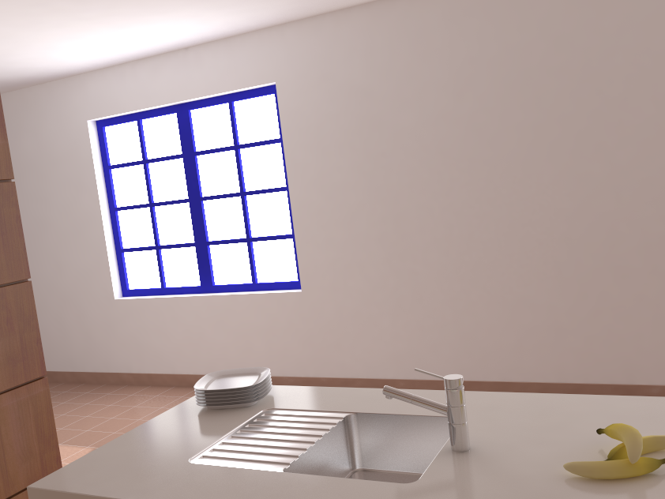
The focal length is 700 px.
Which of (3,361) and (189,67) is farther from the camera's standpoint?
(189,67)

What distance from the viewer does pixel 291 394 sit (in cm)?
219

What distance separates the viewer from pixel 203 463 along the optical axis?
1.71 meters

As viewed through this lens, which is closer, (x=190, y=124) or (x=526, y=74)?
(x=526, y=74)

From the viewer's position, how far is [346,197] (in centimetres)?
460

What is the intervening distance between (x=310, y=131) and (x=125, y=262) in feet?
6.69

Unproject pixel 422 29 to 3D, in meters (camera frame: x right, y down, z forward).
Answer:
(0.54, -1.32, 4.23)

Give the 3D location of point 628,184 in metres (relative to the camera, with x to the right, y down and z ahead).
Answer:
(1.61, -0.35, 3.88)

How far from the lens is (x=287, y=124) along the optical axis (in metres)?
4.70

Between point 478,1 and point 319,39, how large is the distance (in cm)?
102

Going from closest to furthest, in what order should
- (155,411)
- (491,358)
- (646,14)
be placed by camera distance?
1. (646,14)
2. (491,358)
3. (155,411)

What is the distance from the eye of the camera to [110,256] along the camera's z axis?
5.57 m

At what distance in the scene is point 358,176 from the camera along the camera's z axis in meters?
4.54

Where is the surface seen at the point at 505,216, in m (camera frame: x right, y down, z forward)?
(1.02, -0.19, 4.18)

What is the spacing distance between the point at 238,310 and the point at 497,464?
3719 millimetres

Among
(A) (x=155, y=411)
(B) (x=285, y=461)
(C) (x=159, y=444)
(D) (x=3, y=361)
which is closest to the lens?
(B) (x=285, y=461)

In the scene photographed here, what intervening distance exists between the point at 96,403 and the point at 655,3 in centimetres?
447

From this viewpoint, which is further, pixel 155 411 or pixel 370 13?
pixel 155 411

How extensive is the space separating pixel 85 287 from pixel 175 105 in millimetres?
1717

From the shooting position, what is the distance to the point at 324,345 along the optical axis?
482 centimetres

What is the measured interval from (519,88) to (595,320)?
4.56 ft

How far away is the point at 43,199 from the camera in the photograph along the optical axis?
5758mm

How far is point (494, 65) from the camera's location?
4088mm
